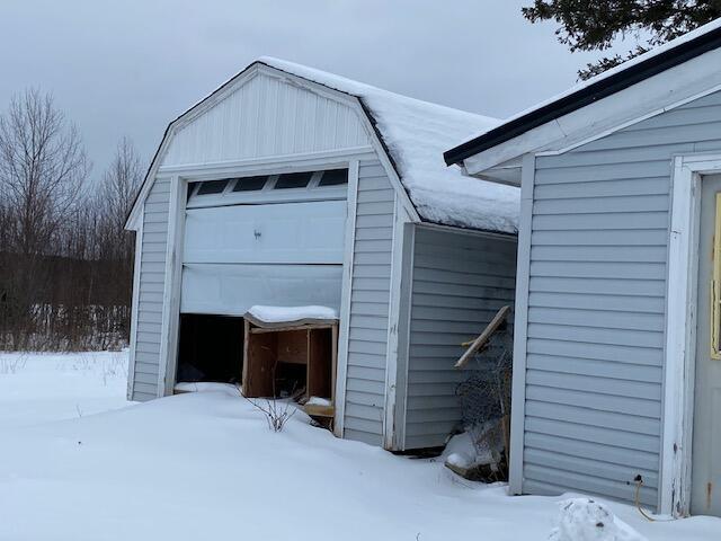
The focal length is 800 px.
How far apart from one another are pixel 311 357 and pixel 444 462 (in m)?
1.90

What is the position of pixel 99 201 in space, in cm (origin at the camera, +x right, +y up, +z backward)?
(-1008, 268, -3089)

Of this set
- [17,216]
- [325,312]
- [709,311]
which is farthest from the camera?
[17,216]

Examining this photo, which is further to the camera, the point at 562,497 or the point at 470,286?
the point at 470,286

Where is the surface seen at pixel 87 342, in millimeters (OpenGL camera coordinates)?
(-8273, -2166, -24203)

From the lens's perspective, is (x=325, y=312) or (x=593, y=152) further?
(x=325, y=312)

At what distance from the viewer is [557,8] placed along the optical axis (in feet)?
48.5

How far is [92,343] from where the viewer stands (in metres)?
24.5

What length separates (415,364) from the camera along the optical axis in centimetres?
783

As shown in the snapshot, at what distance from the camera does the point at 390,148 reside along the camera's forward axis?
792 cm

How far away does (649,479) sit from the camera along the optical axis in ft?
17.8

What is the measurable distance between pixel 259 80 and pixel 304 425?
3985 mm

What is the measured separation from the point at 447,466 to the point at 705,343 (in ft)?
9.25

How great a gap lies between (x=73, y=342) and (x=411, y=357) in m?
18.1

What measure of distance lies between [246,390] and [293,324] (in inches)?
42.8

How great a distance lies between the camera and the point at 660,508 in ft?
17.5

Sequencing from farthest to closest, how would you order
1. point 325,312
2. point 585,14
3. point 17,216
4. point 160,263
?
point 17,216 > point 585,14 > point 160,263 > point 325,312

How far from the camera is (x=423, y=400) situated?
7914mm

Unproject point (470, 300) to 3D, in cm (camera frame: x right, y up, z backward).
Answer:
(116, -31, -843)

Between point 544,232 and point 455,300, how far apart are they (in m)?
2.23

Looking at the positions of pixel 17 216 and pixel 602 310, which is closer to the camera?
pixel 602 310

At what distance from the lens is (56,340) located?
23.4m

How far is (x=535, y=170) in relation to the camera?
247 inches
